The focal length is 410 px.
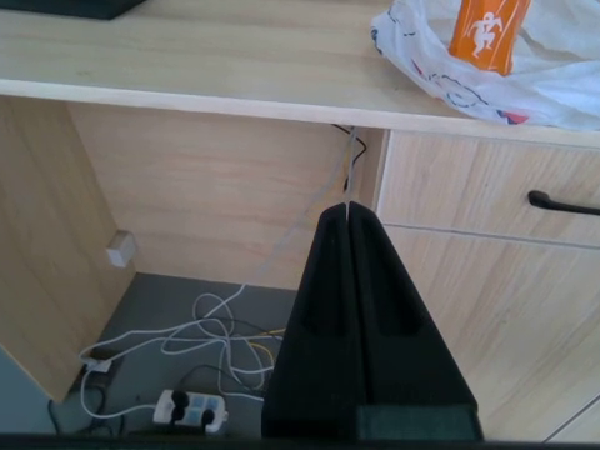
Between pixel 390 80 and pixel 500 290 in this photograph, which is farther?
pixel 500 290

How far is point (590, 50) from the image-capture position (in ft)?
1.477

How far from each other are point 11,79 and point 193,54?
18.9cm

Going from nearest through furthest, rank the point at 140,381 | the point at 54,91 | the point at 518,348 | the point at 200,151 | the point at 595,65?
the point at 595,65 → the point at 54,91 → the point at 518,348 → the point at 200,151 → the point at 140,381

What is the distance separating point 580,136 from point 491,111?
0.329 ft

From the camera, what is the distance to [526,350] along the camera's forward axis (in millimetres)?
650

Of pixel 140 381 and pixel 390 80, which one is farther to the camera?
pixel 140 381

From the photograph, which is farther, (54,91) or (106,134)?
(106,134)

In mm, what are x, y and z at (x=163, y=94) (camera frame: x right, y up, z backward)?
(-137, 132, -439)

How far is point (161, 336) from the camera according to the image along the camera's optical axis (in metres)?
1.304

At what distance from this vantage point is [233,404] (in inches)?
45.95

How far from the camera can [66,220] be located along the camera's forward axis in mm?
1106

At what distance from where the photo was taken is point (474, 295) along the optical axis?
1.894 feet

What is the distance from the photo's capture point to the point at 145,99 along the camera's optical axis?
0.444 meters

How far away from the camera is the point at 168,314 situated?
1.354 m

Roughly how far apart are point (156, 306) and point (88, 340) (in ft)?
0.690

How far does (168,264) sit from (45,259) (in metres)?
0.404

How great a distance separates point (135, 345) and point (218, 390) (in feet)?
0.984

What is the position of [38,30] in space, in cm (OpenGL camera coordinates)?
(-33.4, 24.9, -56.6)

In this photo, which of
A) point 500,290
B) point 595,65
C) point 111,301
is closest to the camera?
point 595,65

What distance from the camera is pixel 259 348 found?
1266 millimetres

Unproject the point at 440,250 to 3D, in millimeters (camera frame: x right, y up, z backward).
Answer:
(182, -34, -528)

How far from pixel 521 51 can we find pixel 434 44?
214 millimetres
